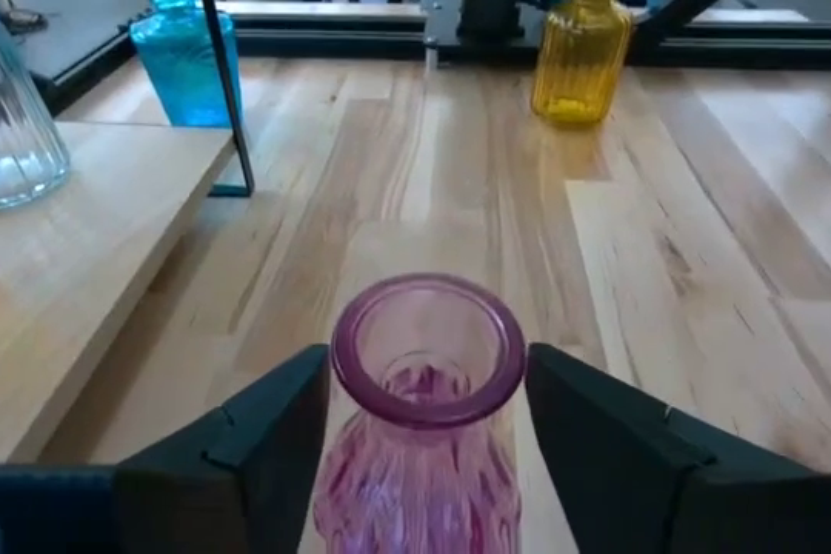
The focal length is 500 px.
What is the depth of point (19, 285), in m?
0.21
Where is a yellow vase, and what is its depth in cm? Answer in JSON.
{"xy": [576, 40], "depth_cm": 34.9}
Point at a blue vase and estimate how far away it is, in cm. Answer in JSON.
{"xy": [168, 36], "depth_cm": 33.4}
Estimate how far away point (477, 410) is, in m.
0.09
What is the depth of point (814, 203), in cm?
30.9
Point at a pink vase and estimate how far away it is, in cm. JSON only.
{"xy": [414, 493], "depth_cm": 9.9}
